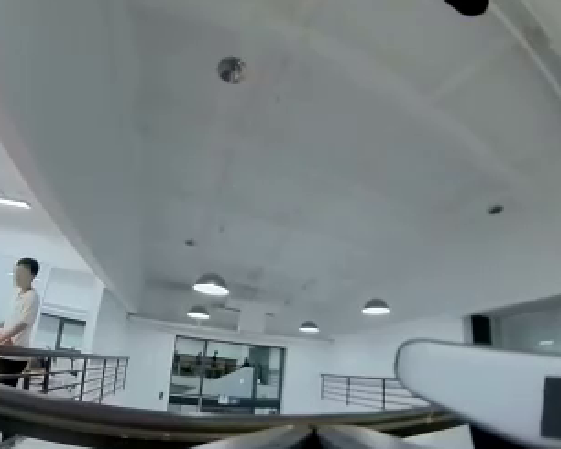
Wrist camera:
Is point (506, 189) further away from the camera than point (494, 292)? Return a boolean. False
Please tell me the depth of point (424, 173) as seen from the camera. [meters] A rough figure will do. 3.2 m.
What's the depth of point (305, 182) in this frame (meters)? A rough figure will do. 3.6 m.
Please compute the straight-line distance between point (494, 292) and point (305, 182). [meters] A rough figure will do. 3.4 m.
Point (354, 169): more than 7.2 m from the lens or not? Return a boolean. False
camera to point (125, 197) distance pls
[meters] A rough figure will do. 3.5 m.
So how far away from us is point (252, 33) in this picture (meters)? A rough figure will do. 2.1 m.
